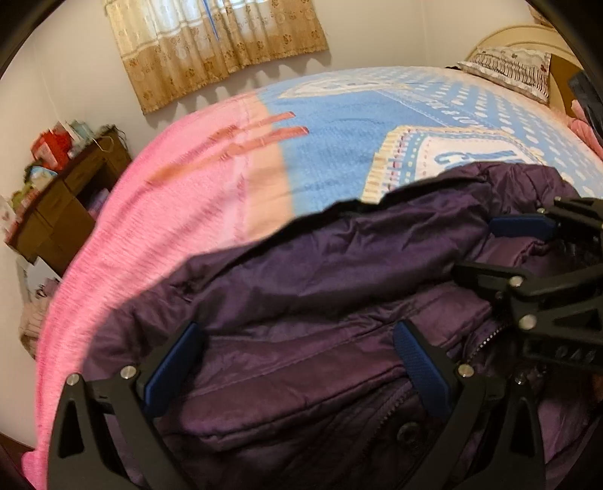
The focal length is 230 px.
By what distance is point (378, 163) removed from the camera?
0.22m

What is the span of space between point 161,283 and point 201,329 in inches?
1.95

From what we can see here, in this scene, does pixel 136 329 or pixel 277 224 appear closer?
pixel 136 329

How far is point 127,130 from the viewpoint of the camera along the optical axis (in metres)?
1.28

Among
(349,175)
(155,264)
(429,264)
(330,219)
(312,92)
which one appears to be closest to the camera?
(429,264)

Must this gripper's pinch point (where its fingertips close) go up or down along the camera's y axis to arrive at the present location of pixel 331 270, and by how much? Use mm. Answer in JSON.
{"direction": "up", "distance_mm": 27}

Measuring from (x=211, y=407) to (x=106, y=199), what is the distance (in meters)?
1.72

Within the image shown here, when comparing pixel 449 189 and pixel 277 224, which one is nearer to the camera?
pixel 449 189

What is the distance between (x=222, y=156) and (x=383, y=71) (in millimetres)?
794

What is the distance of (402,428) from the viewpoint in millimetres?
74

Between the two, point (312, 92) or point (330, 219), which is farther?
point (312, 92)

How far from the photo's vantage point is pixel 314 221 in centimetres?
13.1

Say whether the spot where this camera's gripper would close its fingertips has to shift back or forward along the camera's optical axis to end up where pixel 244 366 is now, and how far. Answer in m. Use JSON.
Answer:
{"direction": "back", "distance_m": 0.032}

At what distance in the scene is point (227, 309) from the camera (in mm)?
117

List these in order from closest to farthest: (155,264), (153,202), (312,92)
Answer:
1. (155,264)
2. (153,202)
3. (312,92)

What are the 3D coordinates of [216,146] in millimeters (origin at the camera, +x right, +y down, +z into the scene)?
(-136, -191, 354)

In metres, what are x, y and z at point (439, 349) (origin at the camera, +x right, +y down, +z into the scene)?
(0.061, 0.039, 0.076)

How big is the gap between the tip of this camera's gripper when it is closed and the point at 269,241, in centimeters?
4.5

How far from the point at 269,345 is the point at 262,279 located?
3.4cm

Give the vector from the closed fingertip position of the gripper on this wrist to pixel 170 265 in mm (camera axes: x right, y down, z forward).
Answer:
(-108, -26, 52)

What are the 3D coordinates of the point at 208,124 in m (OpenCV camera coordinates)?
(-0.221, -0.340, 0.498)

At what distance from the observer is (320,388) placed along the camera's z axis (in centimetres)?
8.5

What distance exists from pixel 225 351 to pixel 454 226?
0.15 meters

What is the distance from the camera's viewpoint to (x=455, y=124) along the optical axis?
24.9 cm

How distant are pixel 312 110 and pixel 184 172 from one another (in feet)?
0.85

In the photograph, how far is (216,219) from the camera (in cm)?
21.2

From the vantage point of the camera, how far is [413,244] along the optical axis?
119mm
